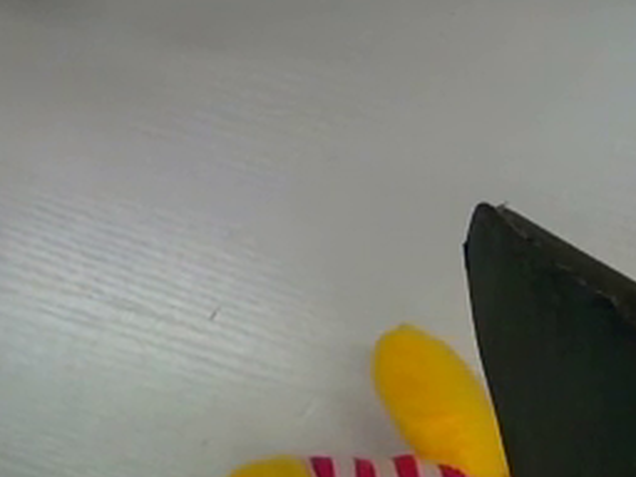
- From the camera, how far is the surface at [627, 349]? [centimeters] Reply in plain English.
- About 9.7 cm.
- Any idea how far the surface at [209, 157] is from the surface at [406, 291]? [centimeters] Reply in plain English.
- Approximately 8.2 cm.
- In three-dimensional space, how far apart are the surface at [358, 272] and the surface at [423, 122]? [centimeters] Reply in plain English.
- 5.6 cm
